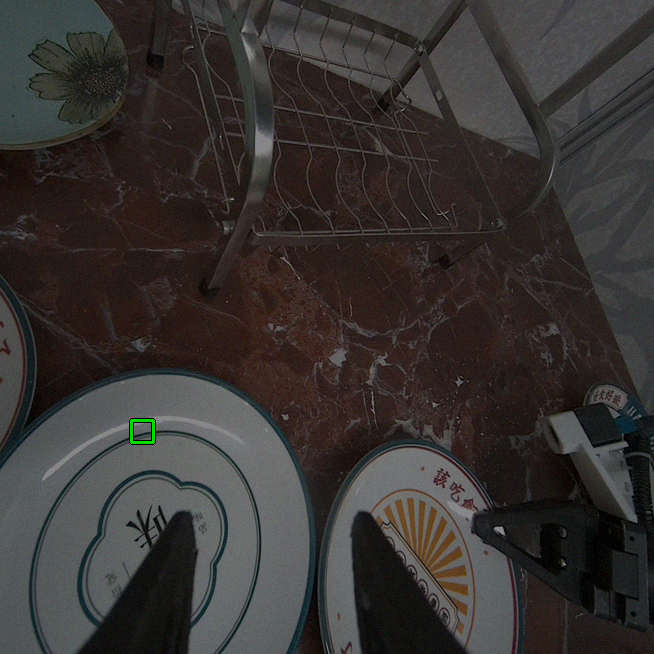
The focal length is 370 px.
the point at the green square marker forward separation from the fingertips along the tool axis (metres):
0.127
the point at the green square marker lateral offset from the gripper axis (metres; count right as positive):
-0.088
